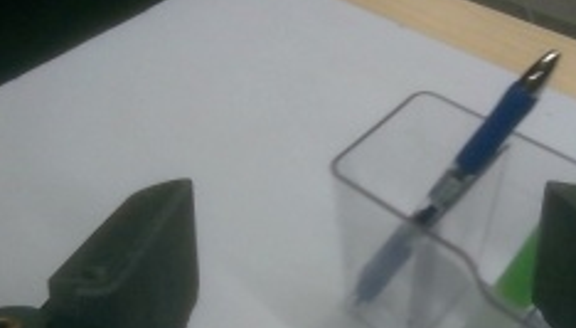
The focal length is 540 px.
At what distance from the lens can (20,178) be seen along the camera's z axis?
360mm

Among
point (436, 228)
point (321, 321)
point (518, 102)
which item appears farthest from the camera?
point (321, 321)

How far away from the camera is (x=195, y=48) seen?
1.457 feet

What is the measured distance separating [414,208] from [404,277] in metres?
0.054

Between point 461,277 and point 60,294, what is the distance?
0.139 m

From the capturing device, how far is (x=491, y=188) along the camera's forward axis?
21.8cm

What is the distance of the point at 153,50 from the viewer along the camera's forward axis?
1.470 ft

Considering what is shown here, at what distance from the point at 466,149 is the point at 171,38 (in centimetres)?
31.9

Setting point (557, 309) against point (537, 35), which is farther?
point (537, 35)

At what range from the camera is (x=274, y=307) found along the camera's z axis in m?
0.275

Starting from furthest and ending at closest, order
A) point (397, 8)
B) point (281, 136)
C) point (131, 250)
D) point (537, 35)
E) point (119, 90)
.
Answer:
1. point (397, 8)
2. point (537, 35)
3. point (119, 90)
4. point (281, 136)
5. point (131, 250)

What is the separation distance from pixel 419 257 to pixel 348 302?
0.088 metres

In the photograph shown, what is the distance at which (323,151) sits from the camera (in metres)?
0.348

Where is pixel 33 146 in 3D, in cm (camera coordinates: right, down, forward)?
(-17.6, -1.2, 38.1)

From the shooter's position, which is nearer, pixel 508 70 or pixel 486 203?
pixel 486 203

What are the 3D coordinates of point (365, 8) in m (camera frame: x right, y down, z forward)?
(0.073, -0.145, 0.501)

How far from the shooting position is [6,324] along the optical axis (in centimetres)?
6.5

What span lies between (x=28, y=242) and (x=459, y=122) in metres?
0.254

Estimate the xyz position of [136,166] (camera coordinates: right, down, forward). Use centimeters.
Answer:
(-9.8, 0.2, 35.7)

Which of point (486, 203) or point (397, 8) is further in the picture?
point (397, 8)

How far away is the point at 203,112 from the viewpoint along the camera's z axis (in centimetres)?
38.8

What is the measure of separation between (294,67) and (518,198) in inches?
9.17

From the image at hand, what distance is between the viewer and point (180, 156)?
1.180 ft
